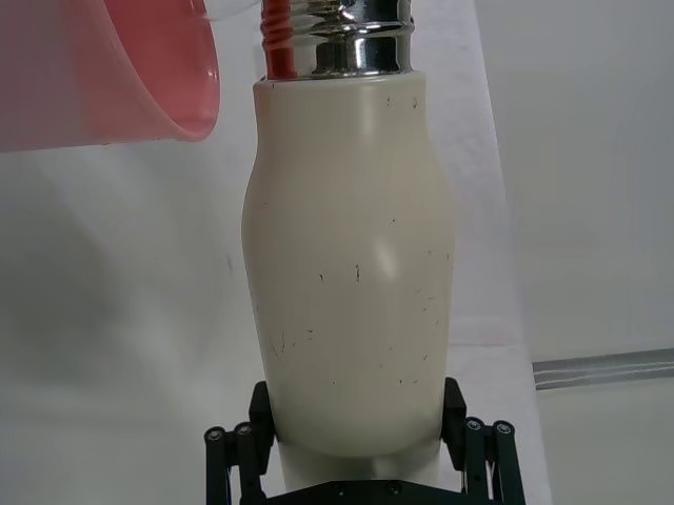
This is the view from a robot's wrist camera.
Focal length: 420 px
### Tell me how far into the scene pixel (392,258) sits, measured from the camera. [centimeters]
around 11.6 centimeters

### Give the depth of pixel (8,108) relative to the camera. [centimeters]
around 9.6 centimeters

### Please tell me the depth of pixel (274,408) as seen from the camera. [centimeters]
around 15.3 centimeters

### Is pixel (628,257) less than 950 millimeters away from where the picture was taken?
yes

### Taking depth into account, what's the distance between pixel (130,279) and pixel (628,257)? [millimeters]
around 740 millimeters

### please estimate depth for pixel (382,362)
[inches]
around 5.2 inches

